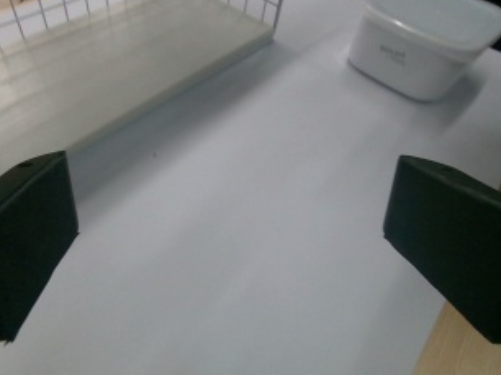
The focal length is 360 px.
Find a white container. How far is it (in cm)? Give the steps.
Location: (424, 38)
Edge pixels: (365, 8), (472, 61)
Size in pixels = √((472 - 365)² + (61 - 8)²) = 119 px
Real size ≈ 10.4 cm
Depth = focal length · real size / size in pixels = 360 · 10.4 / 119 = 31.5 cm
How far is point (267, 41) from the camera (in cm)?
39.8
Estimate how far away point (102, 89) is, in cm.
30.7
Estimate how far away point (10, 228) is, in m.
0.069
